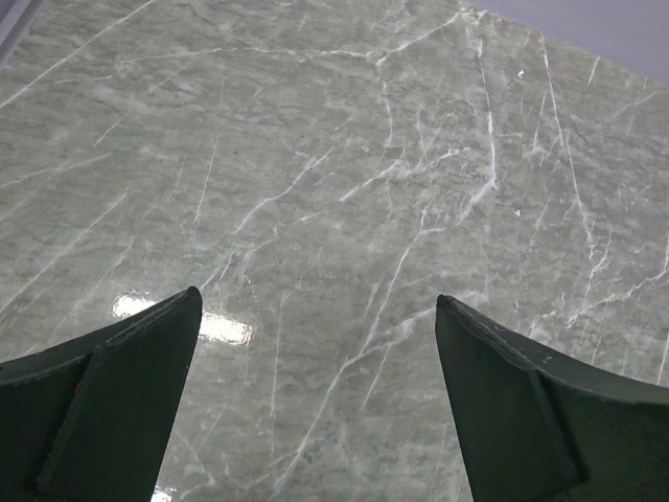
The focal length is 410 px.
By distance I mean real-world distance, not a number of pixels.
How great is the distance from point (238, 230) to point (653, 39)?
0.599 metres

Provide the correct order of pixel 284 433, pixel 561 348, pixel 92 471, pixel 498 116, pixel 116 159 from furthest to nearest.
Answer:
pixel 498 116, pixel 561 348, pixel 116 159, pixel 284 433, pixel 92 471

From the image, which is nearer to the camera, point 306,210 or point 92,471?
point 92,471

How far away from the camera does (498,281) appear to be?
403mm

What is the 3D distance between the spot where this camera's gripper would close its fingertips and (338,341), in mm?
203

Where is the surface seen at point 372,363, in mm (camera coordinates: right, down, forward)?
(33, 92, 345)

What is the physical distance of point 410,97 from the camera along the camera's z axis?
45.1cm

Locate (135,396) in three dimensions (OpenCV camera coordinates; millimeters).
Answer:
(-50, 36, 102)

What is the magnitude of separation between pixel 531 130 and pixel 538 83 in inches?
3.15

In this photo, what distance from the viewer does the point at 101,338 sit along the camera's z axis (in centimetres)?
9.7

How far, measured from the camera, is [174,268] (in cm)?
32.9

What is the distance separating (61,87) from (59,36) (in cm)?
5.6

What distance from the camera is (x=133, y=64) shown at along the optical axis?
0.379m

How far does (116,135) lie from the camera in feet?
1.157

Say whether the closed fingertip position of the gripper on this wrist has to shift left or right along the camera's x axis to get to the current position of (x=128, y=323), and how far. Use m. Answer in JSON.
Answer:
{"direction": "left", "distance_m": 0.049}

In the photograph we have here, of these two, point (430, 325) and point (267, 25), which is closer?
point (430, 325)

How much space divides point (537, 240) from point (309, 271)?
251 millimetres

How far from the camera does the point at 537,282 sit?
16.32 inches

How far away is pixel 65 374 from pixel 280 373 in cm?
25.8

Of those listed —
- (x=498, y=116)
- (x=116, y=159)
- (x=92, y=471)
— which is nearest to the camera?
(x=92, y=471)

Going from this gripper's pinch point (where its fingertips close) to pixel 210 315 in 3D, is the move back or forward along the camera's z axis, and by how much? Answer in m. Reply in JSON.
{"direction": "forward", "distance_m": 0.176}

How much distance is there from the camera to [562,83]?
527 millimetres

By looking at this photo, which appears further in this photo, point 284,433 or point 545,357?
point 284,433

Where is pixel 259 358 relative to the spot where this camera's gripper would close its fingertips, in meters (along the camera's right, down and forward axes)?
(-0.052, 0.065, 0.174)

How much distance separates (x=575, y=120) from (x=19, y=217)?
0.598m

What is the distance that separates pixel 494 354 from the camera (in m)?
0.095

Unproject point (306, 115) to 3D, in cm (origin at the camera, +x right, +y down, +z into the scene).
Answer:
(-2.6, -13.8, 41.0)
